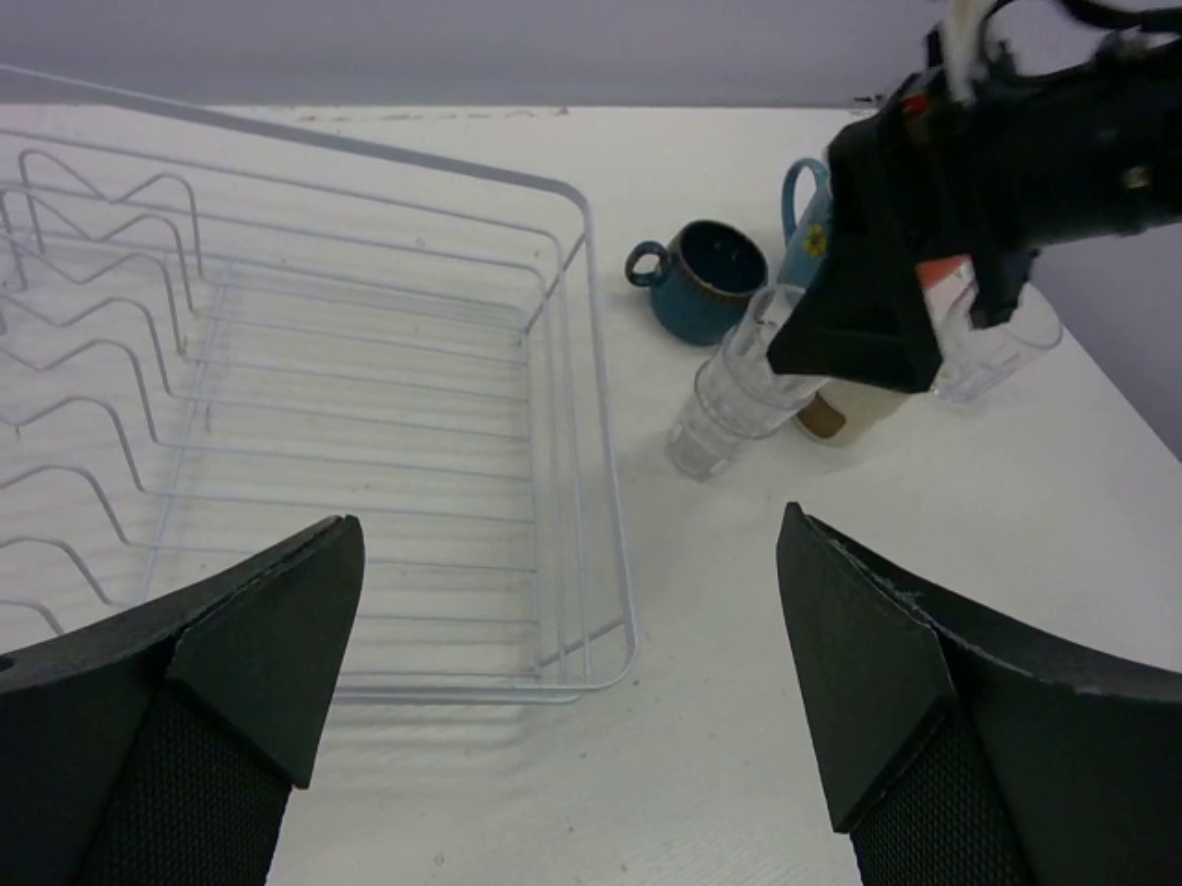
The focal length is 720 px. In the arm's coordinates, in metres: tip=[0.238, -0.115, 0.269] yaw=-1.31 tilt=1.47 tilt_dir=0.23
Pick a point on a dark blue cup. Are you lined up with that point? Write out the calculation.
Dark blue cup: at (711, 299)
Spot straight below the gripper: (431, 795)
Gap right in the image ≈ 0.150 m
Gap up in the image ≈ 0.322 m
Image right, in the arm's axes = (cos(yaw), sin(yaw)) = (cos(-1.31), sin(-1.31)) = (0.258, -0.966)
Image up, in the arm's axes = (-sin(yaw), cos(yaw)) = (0.966, 0.258)
Move = gap right * image right + gap up * image up = 0.150 * (0.258, -0.966) + 0.322 * (0.966, 0.258) = (0.350, -0.062) m
Goal = tip + move = (0.238, -0.115) + (0.350, -0.062) = (0.588, -0.177) m
Length of the move = sqrt(0.350^2 + (-0.062)^2) = 0.355 m
Lined up (within 0.02 m)? 0.355 >= 0.02, so no
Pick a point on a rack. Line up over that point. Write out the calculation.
Rack: at (252, 349)
Spot straight below the gripper: (431, 795)
Gap right in the image ≈ -0.144 m
Gap up in the image ≈ 0.244 m
Image right, in the arm's axes = (cos(yaw), sin(yaw)) = (cos(-1.31), sin(-1.31)) = (0.258, -0.966)
Image up, in the arm's axes = (-sin(yaw), cos(yaw)) = (0.966, 0.258)
Move = gap right * image right + gap up * image up = -0.144 * (0.258, -0.966) + 0.244 * (0.966, 0.258) = (0.199, 0.202) m
Goal = tip + move = (0.238, -0.115) + (0.199, 0.202) = (0.437, 0.087) m
Length of the move = sqrt(0.199^2 + 0.202^2) = 0.284 m
Lined up to begin with (within 0.02 m)? 0.284 >= 0.02, so no
